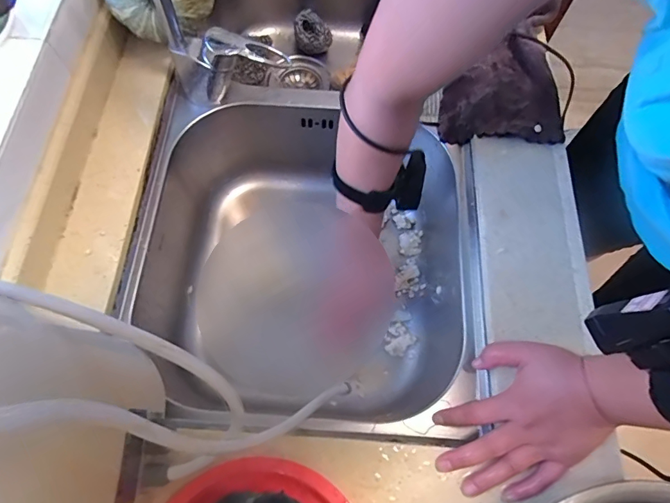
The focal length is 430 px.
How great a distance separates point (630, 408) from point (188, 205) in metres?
0.601

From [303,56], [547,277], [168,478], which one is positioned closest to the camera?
[168,478]

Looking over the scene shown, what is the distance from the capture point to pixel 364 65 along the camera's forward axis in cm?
39.3

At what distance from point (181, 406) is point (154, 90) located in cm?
40.2

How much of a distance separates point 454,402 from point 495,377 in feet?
0.163

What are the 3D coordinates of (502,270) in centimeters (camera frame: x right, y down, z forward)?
(18.4, 2.0, 47.3)

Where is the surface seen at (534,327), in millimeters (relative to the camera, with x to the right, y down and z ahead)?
(209, 80, 450)

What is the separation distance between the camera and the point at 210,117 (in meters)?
0.583

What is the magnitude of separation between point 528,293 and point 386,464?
0.231m

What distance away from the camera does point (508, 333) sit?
1.469 ft

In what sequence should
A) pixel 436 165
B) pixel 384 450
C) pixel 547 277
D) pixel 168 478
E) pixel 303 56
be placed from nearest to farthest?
pixel 168 478 < pixel 384 450 < pixel 547 277 < pixel 436 165 < pixel 303 56

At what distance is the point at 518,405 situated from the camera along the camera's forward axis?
1.298 feet

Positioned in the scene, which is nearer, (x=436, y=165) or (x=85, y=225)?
(x=85, y=225)

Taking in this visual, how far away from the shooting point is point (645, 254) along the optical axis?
0.628 metres

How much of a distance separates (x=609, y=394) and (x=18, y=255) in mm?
567

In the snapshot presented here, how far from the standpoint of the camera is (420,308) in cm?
63.8

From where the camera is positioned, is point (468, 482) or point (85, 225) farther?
point (85, 225)

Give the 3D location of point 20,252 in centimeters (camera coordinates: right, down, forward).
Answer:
(-31.7, 0.1, 42.1)

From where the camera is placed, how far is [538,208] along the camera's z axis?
50.8cm

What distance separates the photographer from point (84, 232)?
1.561ft

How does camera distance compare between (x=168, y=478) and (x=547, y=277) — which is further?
(x=547, y=277)

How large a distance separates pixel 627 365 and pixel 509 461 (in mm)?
133

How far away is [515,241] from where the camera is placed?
48.7 cm
